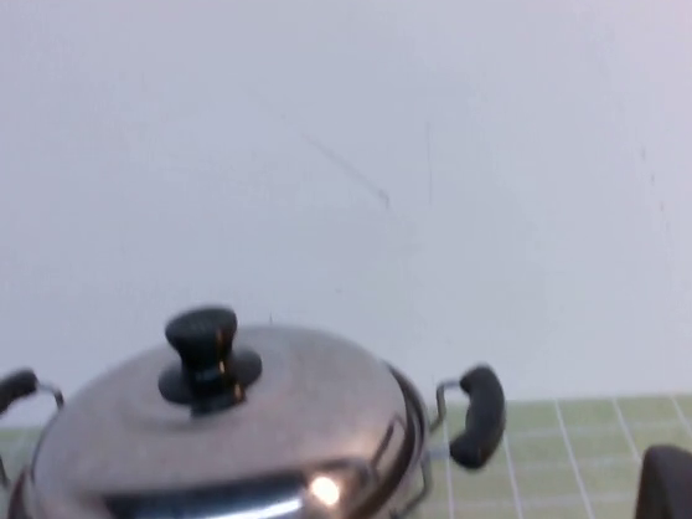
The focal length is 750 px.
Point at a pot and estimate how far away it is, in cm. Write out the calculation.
Position in the image: (246, 451)
Edge pixels: (39, 442), (499, 442)
Size in pixels = 499 − 39 = 460 px
Actual size ≈ 24.3 cm
Depth = focal length × actual size / size in pixels = 750 × 24.3 / 460 = 39.6 cm
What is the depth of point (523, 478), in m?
0.558
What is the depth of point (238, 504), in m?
0.343
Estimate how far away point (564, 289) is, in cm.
60.0
